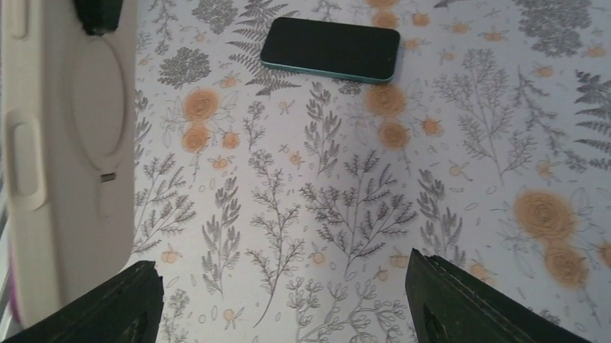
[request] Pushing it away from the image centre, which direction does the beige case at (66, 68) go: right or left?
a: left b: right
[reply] a
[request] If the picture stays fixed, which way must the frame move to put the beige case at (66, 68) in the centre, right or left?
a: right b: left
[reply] b
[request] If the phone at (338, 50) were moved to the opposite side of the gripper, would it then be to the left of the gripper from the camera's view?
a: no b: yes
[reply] b
